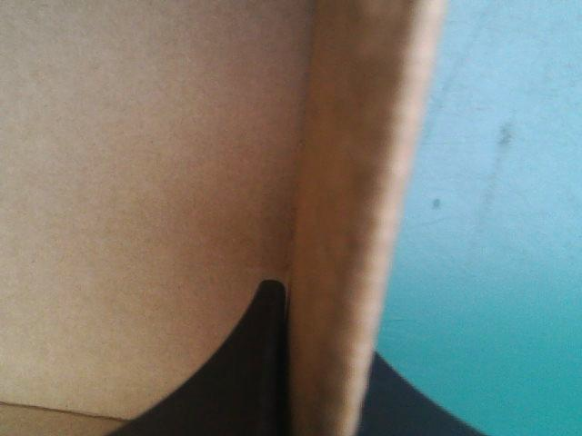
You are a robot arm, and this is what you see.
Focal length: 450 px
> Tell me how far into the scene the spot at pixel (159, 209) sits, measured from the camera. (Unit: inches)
Around 6.8 inches.
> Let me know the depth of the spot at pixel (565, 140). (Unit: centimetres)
The camera is 17.8 centimetres from the spot at pixel (565, 140).
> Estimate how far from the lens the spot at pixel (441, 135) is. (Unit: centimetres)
17.9 centimetres.
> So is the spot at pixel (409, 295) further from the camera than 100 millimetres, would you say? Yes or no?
yes
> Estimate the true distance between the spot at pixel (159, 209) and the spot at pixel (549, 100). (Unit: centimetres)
About 15.6 centimetres, straight-line.
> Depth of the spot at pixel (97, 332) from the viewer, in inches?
Roughly 7.2 inches.
